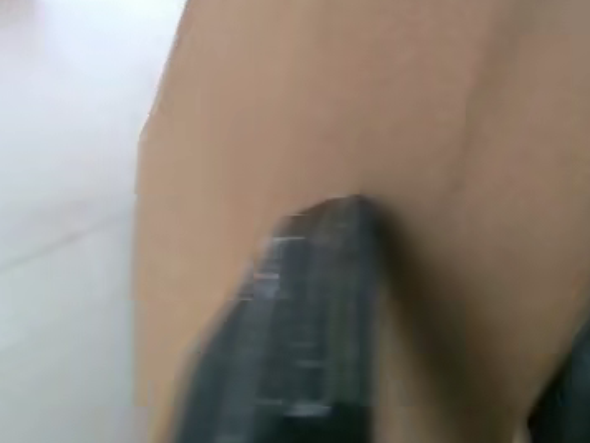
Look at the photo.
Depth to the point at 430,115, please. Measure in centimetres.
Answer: 8
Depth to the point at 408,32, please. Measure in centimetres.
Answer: 8
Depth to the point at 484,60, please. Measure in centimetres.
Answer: 7
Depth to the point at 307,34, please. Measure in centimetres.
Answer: 11
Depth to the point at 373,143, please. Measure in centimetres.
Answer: 9
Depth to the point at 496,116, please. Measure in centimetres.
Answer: 7
